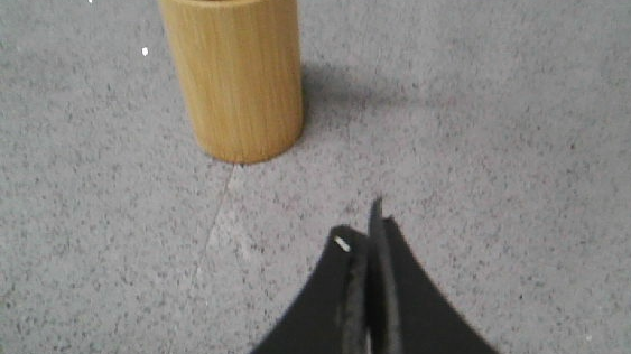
Operator: How far does the TCP still need to travel forward to reach the level of the cup? Measure in millimetres.
Robot: Approximately 208 mm.
Operator: Gripper-frame vertical error to the cup? Measure in millimetres.
Robot: 4 mm up.
Operator: Which direction, left or right, aligns the end effector with the cup?
Robot: Left.
